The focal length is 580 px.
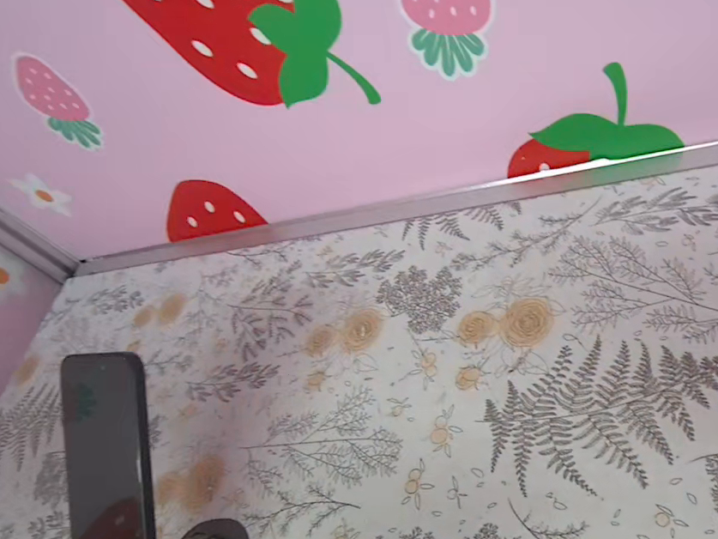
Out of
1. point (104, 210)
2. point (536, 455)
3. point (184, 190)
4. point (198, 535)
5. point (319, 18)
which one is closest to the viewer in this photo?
point (536, 455)

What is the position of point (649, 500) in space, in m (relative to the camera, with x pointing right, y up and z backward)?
(0.162, -0.120, -0.286)

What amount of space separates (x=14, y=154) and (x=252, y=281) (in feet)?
1.02

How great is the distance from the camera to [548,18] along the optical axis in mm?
404

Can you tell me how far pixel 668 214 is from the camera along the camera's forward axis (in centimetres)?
38.6

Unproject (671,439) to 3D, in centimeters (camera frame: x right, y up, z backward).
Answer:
(18.1, -9.1, -29.8)

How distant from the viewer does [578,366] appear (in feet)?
1.18

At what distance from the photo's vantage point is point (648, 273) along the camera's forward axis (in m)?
0.37

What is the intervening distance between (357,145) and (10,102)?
35.1 cm

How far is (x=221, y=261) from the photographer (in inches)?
26.44

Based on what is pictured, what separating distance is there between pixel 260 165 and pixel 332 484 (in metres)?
0.32

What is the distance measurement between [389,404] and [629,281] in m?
0.19

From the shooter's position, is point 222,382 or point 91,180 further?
point 91,180

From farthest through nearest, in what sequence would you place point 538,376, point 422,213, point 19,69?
point 19,69 > point 422,213 > point 538,376

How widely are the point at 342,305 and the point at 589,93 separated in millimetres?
262

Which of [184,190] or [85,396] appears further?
[184,190]

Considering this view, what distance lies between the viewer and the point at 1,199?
0.82 meters

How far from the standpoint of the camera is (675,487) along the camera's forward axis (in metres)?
0.28

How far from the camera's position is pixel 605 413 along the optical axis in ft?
1.08

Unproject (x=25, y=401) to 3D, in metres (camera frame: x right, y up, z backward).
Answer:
(-0.358, -0.143, -0.719)

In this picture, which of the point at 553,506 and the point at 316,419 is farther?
the point at 316,419

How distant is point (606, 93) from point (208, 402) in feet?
1.37

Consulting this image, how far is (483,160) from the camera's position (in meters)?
0.52
